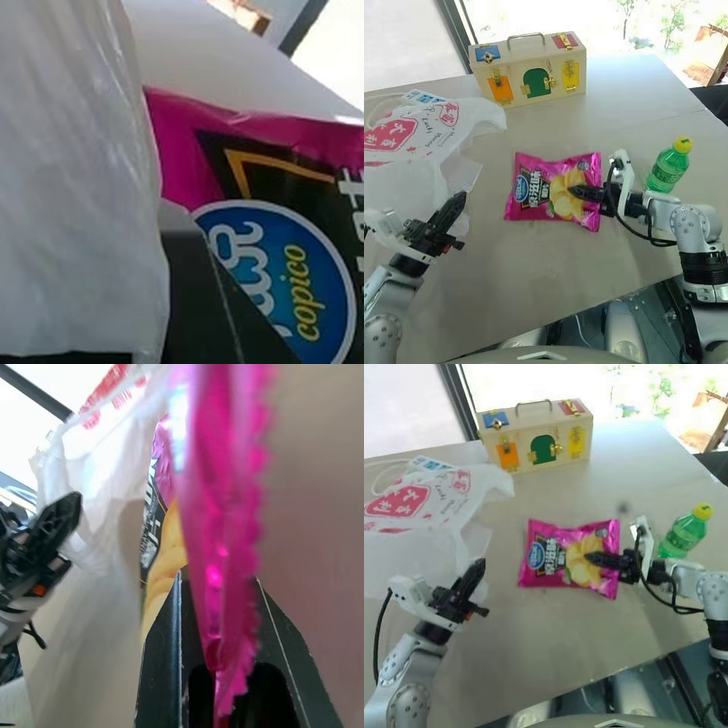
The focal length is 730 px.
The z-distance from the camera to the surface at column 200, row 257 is 7 centimetres.
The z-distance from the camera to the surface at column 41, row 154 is 7 centimetres.
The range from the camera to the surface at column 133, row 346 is 6 centimetres.
